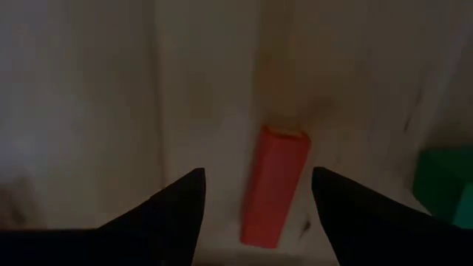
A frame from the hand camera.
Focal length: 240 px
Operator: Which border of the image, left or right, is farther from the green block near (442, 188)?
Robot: Left.
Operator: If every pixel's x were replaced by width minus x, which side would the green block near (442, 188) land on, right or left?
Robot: Left.
